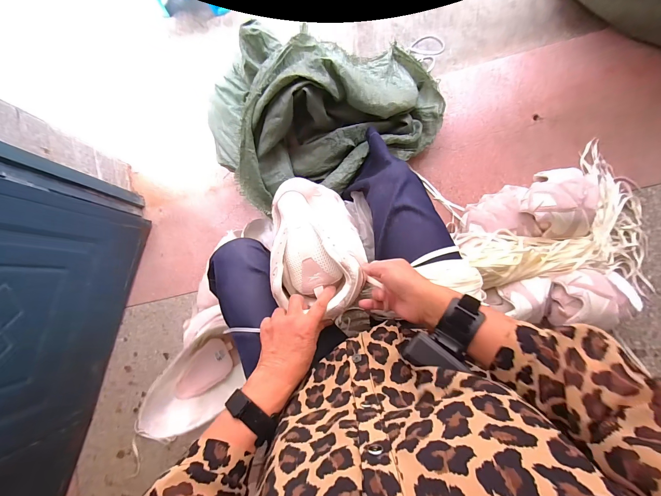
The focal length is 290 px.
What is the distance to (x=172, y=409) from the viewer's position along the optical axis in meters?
0.52

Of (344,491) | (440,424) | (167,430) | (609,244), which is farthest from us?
(609,244)

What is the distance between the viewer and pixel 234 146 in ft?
2.70

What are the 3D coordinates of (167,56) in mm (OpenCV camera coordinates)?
(-636, -745, 1127)

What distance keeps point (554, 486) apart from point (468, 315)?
159 mm

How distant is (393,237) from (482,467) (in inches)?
13.21

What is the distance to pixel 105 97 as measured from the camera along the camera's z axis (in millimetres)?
1057

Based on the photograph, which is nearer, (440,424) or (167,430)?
(440,424)

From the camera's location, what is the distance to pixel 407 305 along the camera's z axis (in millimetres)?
345

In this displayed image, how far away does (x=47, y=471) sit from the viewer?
81.0 cm

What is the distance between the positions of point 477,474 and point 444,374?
12.1cm

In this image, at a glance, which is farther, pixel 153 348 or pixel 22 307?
pixel 153 348

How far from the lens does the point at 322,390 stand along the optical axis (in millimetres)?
339

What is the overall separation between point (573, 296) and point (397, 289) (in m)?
0.55

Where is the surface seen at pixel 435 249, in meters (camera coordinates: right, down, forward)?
(0.163, 0.002, 0.449)

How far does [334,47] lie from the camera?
0.85m

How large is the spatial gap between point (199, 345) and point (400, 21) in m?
1.17

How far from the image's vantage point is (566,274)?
2.243ft

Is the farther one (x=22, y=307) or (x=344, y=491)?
(x=22, y=307)

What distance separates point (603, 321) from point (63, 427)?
1.41 metres

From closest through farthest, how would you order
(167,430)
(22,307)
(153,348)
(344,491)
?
(344,491) → (167,430) → (22,307) → (153,348)

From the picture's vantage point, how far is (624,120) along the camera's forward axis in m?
0.85

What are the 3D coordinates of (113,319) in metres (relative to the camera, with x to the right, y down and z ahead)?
(-0.695, 0.228, 0.926)
